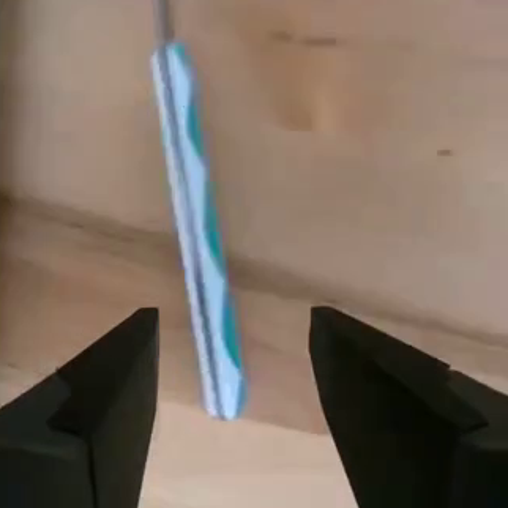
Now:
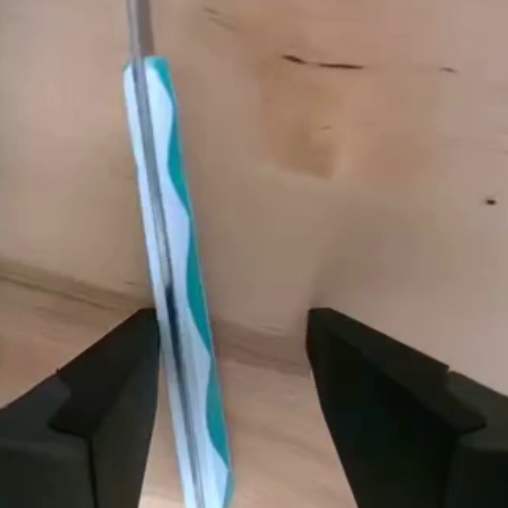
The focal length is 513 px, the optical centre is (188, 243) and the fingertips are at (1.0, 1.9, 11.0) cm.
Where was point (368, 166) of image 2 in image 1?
[346, 124]
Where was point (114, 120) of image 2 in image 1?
[142, 92]
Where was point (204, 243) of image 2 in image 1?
[218, 190]
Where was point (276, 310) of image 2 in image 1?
[278, 245]
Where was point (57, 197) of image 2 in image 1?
[97, 154]
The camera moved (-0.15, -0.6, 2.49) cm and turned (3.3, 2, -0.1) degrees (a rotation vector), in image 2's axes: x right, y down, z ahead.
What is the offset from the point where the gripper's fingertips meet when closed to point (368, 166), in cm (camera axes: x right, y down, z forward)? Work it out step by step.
In image 1: (346, 124)
Lens distortion: small
Corrected for the turn = (346, 124) rotated by (-3.3, -2, 0.1) degrees = (325, 156)
Shift in x = 325 - 368 = -43 px
Pixels from centre = 325 - 188 = 137 px
Depth = (focal length · move right - pixels from centre · move ahead) / shift = (513 · (-0.15) - 137 · 2.49) / (-43) = (-76.95 - 341.13) / (-43) = -418.08 / (-43) = 9.7 cm
Right of the camera = (x - centre x) · depth / focal length = (368 - 188) · 9.7 / 513 = 3.4 cm
Down from the camera = (y - centre y) · depth / focal length = (166 - 243) · 9.7 / 513 = -1.5 cm
Offset = (right, down, depth) - fingertips = (3.4, -1.5, 9.7) - (1.0, 1.9, 11.0) = (2.4, -3.4, -1.3) cm
Between the fingers? no
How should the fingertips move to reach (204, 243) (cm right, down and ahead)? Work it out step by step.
In image 1: (218, 190)
Lens distortion: small
Corrected for the turn = (218, 190) rotated by (-3.3, -2, 0.1) degrees = (200, 220)
Shift in y = 220 - 243 = -23 px
Pixels from centre = 220 - 243 = -23 px
Depth = (focal length · move down - pixels from centre · move ahead) / shift = (513 · (-0.6) - (-23) · 2.49) / (-23) = (-307.8 - (-57.27)) / (-23) = -250.53 / (-23) = 10.9 cm
Right of the camera = (x - centre x) · depth / focal length = (204 - 188) · 10.9 / 513 = 0.3 cm
Down from the camera = (y - centre y) · depth / focal length = (243 - 243) · 10.9 / 513 = 0.0 cm
Offset = (right, down, depth) - fingertips = (0.3, 0.0, 10.9) - (1.0, 1.9, 11.0) = (-0.7, -1.9, -0.1) cm
Between the fingers? maybe
